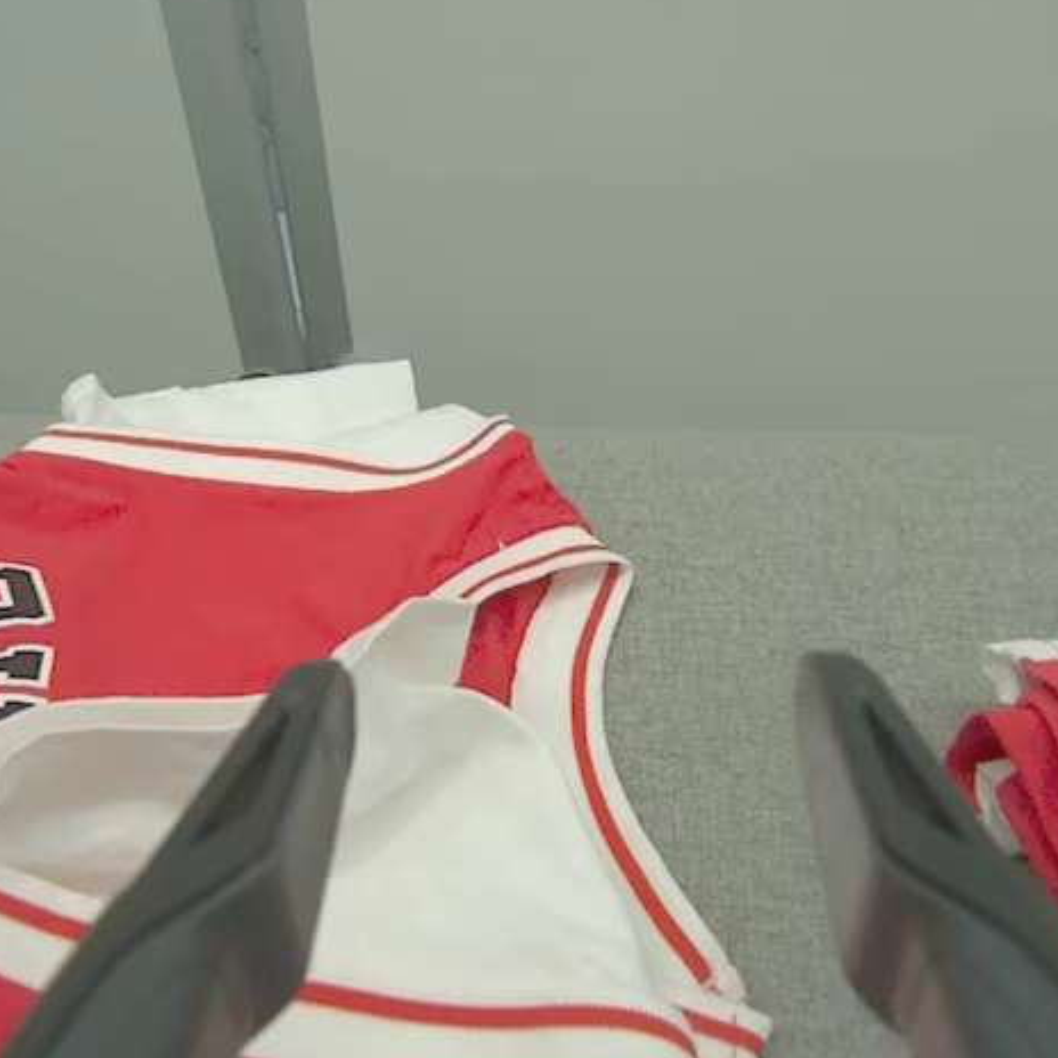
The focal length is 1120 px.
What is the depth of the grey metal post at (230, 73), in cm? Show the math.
Physical size ≈ 6.9 cm
Endpoints: (179, 81), (310, 63)
Apparent size = sqrt((310 - 179)^2 + (81 - 63)^2) = 132 px
Depth = focal length * physical size / apparent size = 1120 * 6.9 / 132 = 58.5 cm
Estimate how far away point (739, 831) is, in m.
0.233
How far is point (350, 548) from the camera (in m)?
0.311
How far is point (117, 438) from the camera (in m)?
0.350
